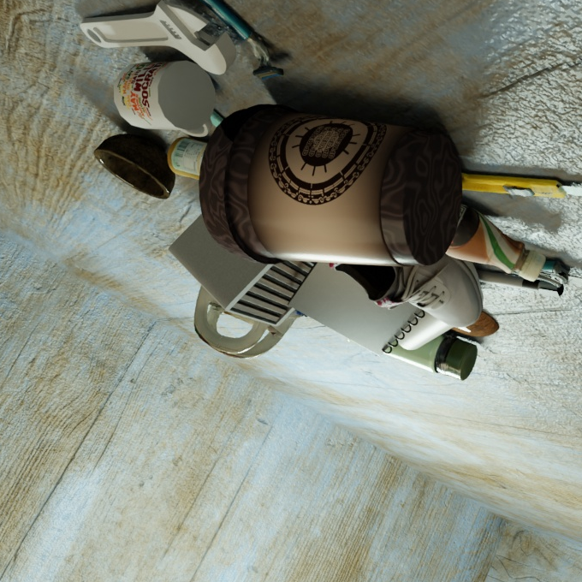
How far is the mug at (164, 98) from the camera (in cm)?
90.0
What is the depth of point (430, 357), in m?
1.323
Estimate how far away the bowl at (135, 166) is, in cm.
116.1
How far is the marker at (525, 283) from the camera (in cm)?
100.0
